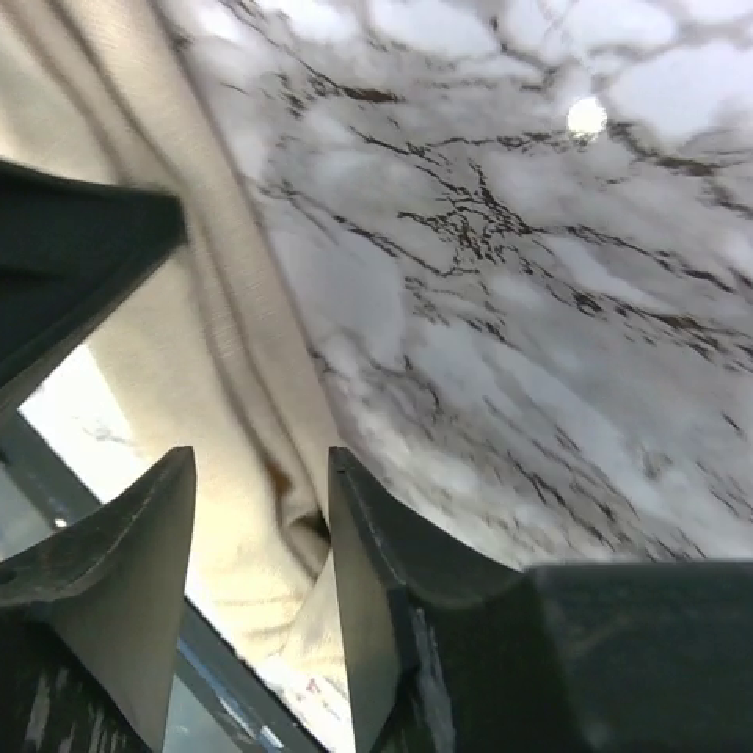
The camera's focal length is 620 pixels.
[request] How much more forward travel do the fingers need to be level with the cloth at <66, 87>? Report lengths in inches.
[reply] 3.0 in
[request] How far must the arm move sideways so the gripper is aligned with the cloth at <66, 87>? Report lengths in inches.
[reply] left: 1.9 in
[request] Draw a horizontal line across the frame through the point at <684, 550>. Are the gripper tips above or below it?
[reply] above
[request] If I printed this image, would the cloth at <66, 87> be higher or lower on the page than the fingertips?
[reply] higher
